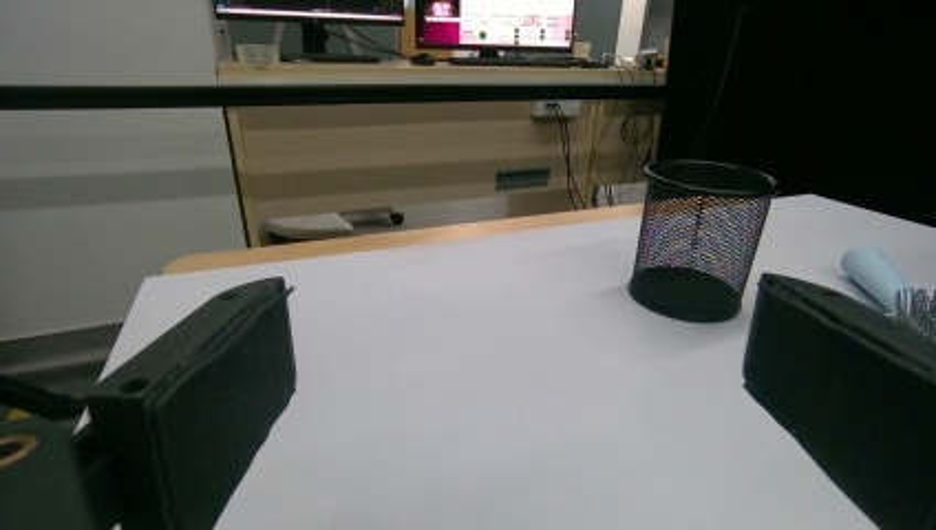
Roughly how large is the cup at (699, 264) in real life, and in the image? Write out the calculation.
True size ~ 12.6 cm
Opposite edges: (692, 321), (714, 161)
Apparent size = sqrt((714 - 692)**2 + (321 - 161)**2) = 162 px
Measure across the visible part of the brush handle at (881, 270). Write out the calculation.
True size ~ 3.0 cm
Opposite edges: (864, 287), (891, 261)
Apparent size = sqrt((891 - 864)**2 + (287 - 261)**2) = 37 px
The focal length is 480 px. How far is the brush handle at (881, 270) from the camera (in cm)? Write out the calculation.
Distance = focal length * true size / apparent size = 480 * 3.0 / 37 = 38.9 cm
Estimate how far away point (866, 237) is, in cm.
51.2
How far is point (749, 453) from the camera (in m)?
0.229
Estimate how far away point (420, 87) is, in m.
1.116
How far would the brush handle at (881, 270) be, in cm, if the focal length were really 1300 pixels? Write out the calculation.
Distance = focal length * true size / apparent size = 1300 * 3.0 / 37 = 105.4 cm
